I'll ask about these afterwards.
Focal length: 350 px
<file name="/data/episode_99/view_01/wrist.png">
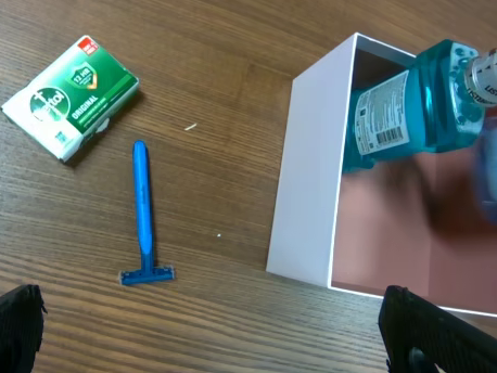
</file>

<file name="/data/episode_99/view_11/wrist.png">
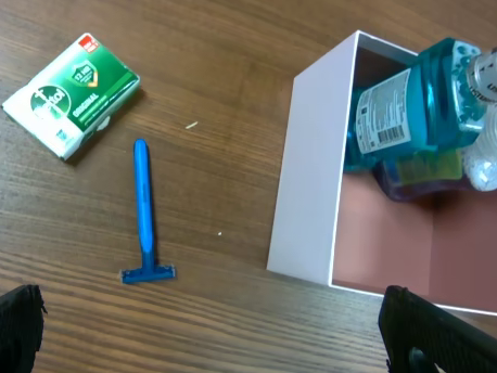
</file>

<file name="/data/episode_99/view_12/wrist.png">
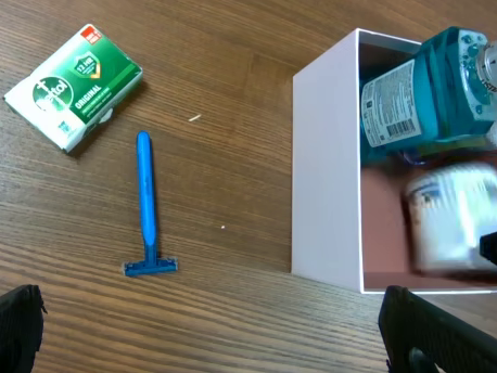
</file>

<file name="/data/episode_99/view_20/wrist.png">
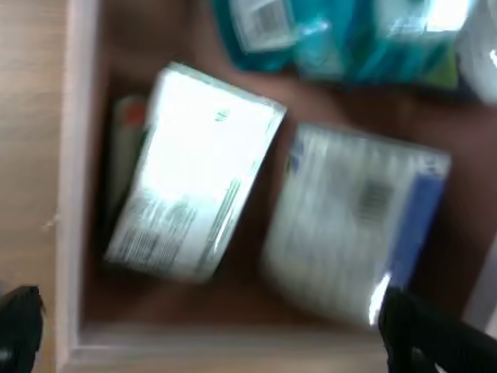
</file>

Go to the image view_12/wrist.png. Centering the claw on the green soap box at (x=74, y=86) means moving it 101 millimeters left and 20 millimeters up.
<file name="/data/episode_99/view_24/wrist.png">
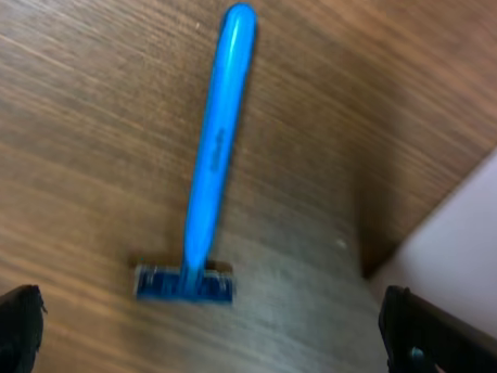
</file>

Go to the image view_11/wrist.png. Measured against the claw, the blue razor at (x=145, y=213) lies left.
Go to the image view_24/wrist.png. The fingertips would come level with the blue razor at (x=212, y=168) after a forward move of 38 millimeters.
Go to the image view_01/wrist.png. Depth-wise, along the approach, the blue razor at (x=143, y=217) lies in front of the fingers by 164 millimeters.
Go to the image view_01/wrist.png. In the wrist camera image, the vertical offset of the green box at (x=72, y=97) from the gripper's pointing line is 12 millimeters up.
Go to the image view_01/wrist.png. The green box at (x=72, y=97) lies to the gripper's left.
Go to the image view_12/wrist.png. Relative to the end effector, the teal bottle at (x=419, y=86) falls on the right.
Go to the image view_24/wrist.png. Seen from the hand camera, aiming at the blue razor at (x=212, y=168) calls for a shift up.
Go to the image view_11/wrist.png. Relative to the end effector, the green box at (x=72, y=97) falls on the left.
